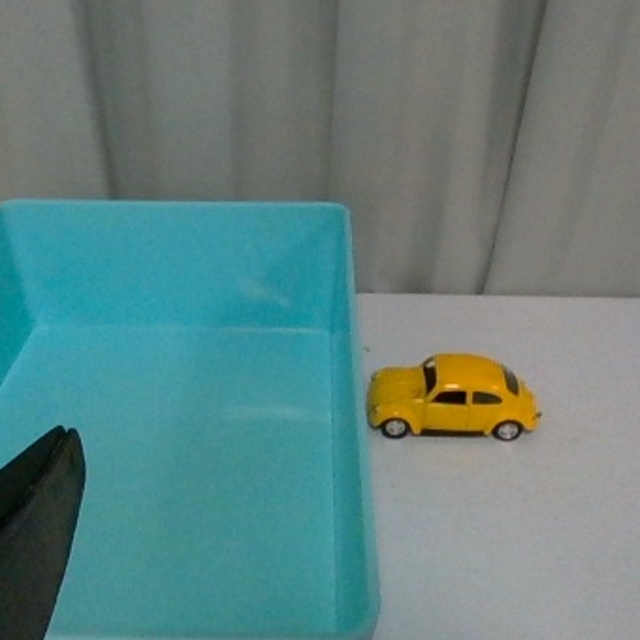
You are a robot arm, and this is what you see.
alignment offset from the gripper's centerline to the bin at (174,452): Left 87 mm, then down 247 mm.
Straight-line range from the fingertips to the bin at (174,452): 368 mm.
